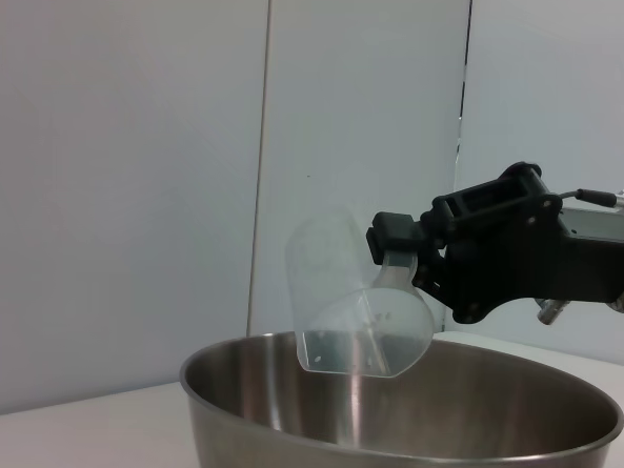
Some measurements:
I'm trying to tell which is farther from the camera, the bowl at pixel (396, 431) or the surface at (45, 410). Answer in a sentence.
The surface at (45, 410) is more distant.
What depth would a depth sensor at the camera report for the surface at (338, 164) (cm)? Tell me briefly.
75.2 cm, roughly.
How far is the surface at (22, 66) from me, looking through this camera (cm)? Answer in a sentence.
It's roughly 47.7 cm from the lens.
Let me know the depth of the surface at (91, 137). Measure in cm. Answer in a sentence.
The camera is 52.2 cm from the surface at (91, 137).
How far off is the surface at (54, 397) from whoever took this picture (cm)? Answer in a sentence.
The surface at (54, 397) sits about 52.4 cm away.
quick q: the surface at (89, 311) under 80 cm from the cam?
yes
Please report the distance between the lens and the surface at (192, 54). Measure in cm. Tell me briefly.
58.4 cm or so.
Find the distance between the bowl at pixel (396, 431) and the surface at (54, 397). Measure in cm. Answer in a sentence.
It's about 28.8 cm.
